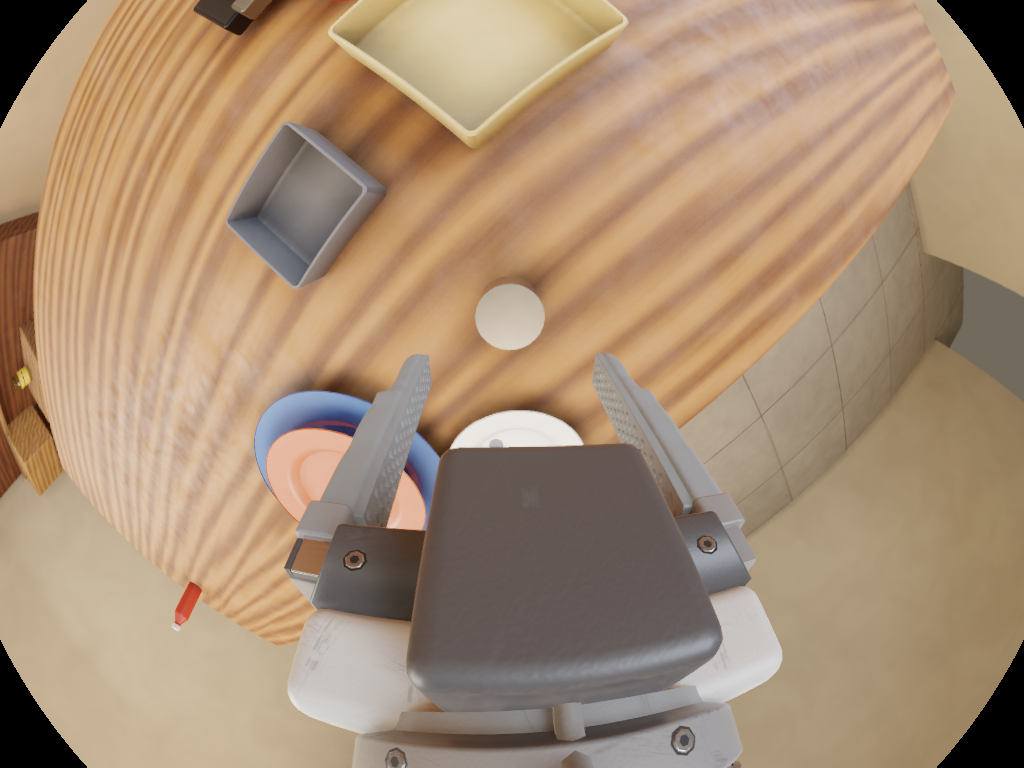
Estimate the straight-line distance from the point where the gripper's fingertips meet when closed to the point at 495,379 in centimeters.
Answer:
16.0

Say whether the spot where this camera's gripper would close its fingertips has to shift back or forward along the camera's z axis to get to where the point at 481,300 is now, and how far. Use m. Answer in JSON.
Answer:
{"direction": "forward", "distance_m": 0.088}

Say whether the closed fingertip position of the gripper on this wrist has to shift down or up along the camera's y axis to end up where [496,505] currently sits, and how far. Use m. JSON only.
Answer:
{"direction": "down", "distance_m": 0.022}

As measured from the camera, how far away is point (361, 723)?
2.8 cm

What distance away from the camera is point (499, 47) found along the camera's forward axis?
0.181m

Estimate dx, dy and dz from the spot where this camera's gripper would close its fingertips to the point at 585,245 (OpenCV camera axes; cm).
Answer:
(6.2, -10.9, 10.2)

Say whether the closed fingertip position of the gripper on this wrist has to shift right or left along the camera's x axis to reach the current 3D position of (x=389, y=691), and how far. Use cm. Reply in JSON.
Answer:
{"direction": "left", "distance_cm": 1.7}

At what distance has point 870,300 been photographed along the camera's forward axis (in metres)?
1.159

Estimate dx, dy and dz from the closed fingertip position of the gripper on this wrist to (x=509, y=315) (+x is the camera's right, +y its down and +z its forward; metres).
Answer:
(-0.002, -0.046, 0.095)

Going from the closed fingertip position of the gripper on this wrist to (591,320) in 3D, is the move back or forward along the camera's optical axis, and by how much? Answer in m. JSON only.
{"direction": "forward", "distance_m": 0.134}

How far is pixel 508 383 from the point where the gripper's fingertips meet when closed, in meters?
0.162

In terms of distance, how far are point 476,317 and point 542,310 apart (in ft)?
0.169

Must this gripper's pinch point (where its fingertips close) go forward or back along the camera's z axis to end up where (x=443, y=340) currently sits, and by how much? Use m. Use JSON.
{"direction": "forward", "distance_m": 0.138}

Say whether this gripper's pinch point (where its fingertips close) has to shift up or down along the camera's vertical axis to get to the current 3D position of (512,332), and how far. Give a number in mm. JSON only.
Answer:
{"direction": "up", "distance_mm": 33}

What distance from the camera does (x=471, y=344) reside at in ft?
1.016

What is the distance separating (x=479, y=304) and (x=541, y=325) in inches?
2.02

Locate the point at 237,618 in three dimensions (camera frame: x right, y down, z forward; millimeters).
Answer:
(-950, 812, 723)

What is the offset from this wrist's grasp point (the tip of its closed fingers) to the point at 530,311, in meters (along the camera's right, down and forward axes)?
(0.014, -0.049, 0.094)

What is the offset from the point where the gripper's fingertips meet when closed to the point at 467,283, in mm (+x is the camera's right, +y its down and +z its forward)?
(-38, -78, 115)

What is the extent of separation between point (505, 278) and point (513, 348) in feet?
0.191
